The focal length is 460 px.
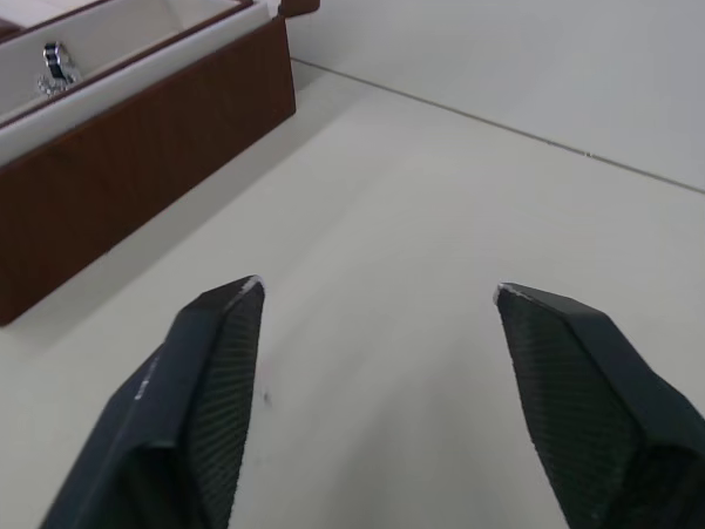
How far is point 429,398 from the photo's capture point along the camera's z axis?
0.420 ft

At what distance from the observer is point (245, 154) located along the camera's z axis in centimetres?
22.4

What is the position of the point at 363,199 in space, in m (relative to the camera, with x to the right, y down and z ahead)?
(0.004, -0.028, 0.196)

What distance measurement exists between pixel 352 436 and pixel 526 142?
162 mm

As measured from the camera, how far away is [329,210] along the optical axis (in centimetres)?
19.3

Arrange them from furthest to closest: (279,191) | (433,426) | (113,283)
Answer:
1. (279,191)
2. (113,283)
3. (433,426)

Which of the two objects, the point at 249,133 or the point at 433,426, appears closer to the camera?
the point at 433,426

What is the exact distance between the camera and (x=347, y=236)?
18.1 cm

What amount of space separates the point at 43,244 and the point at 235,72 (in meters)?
0.107

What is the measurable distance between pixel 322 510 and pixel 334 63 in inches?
9.76

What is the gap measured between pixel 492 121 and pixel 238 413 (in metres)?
0.202

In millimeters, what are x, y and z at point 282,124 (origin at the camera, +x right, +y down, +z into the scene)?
(-37, -73, 239)

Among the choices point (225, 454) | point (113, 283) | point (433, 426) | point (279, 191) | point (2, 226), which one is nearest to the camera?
point (225, 454)

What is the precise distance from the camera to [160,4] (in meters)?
0.230

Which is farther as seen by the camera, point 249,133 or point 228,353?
point 249,133

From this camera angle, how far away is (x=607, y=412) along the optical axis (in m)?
0.063

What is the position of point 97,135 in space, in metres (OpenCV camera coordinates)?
(-0.092, -0.047, 0.162)

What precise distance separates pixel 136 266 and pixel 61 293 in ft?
0.093

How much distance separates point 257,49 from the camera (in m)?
0.208

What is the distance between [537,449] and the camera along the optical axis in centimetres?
8.5

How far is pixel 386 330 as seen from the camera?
0.481ft

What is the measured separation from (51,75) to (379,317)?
6.80 inches

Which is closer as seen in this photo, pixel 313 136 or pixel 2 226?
pixel 2 226
